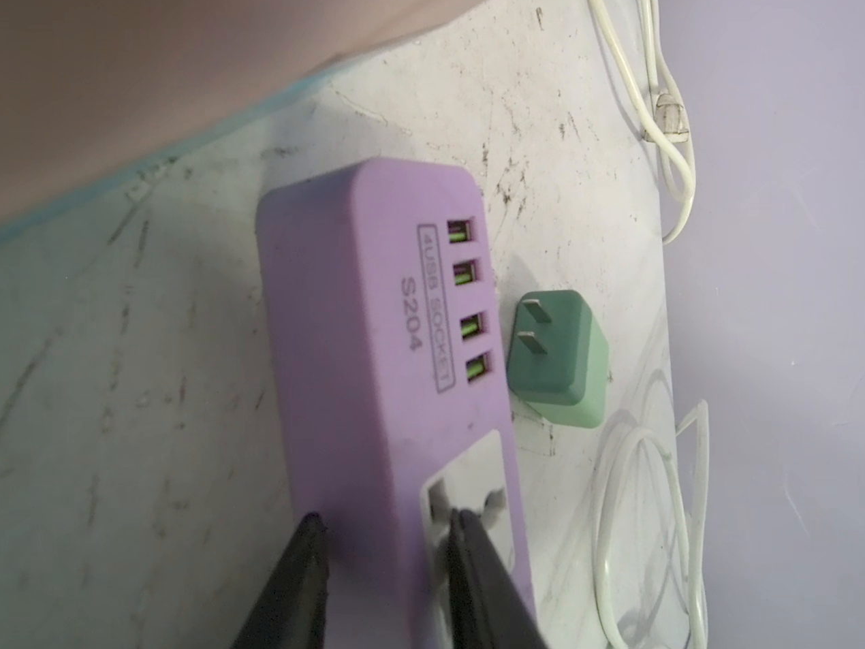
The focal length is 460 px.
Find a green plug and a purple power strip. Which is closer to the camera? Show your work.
Green plug: at (558, 365), depth ≈ 17.6 cm
Purple power strip: at (394, 399), depth ≈ 8.7 cm
Compare the depths: 8.7 < 17.6
Answer: purple power strip
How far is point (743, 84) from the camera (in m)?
0.47
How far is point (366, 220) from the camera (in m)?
0.09
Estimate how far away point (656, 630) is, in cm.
32.2
